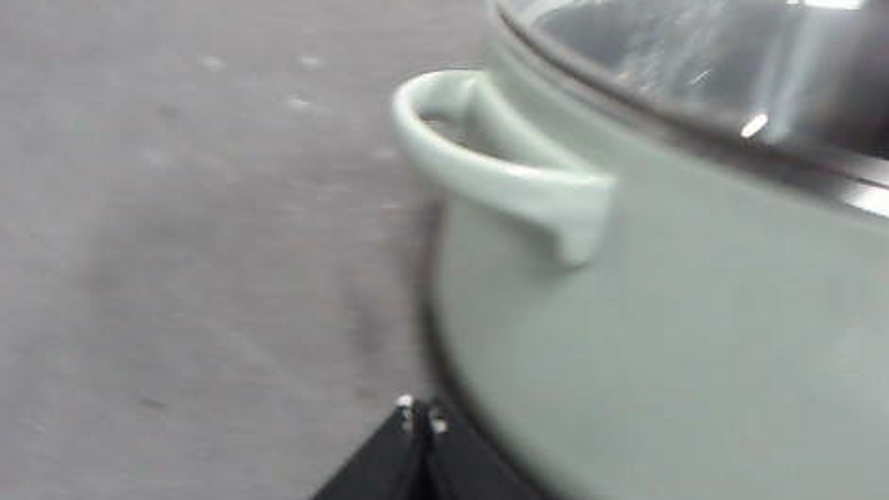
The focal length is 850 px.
[request] Does the ray from the fingers go within 28 mm of the pot located at 720,295? (Y/N)
[reply] N
[request] Can you tell how far the pot located at 720,295 is from the camera, in mm?
[reply] 195 mm
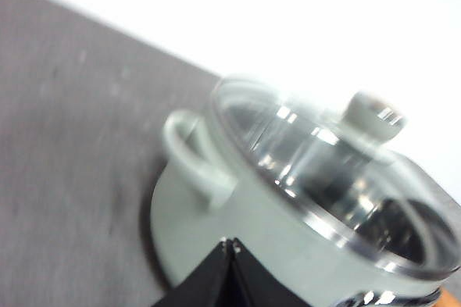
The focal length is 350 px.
[request] Does the ray from the fingers go within 10 mm of the pot located at 269,170? (Y/N)
[reply] N
[request] Can you tell how far the pot located at 269,170 is from the camera, in mm?
[reply] 218 mm
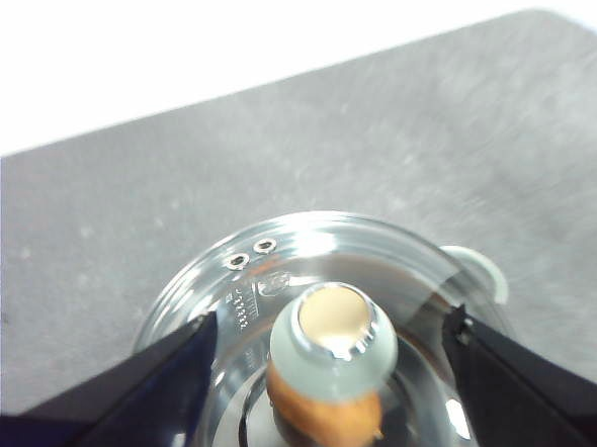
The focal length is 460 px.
[request] Can you tell how far the orange-brown potato located at 342,427 is from the camera, in mm?
[reply] 263 mm
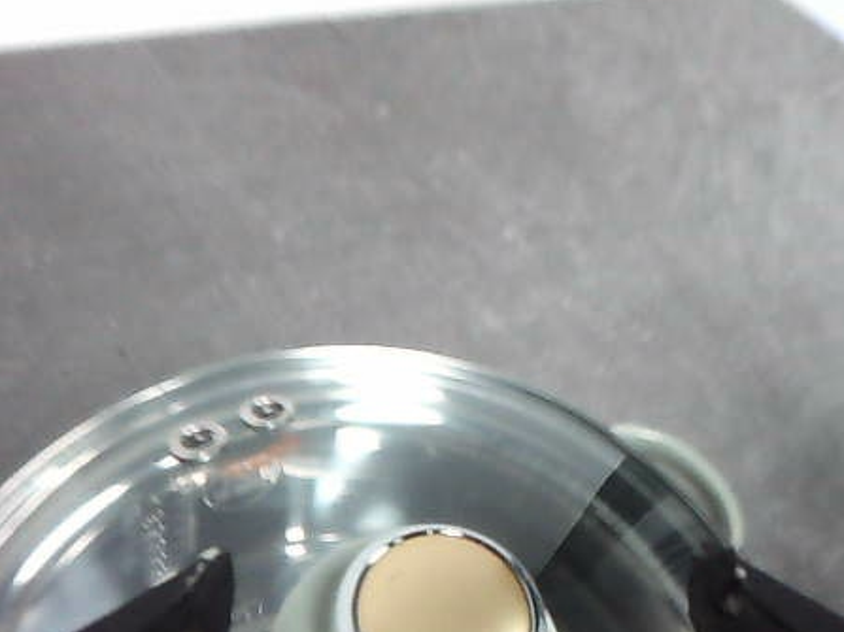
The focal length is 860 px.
[request] Can you tell how far the lid located at 303,463 is from the camera, in mm?
[reply] 277 mm
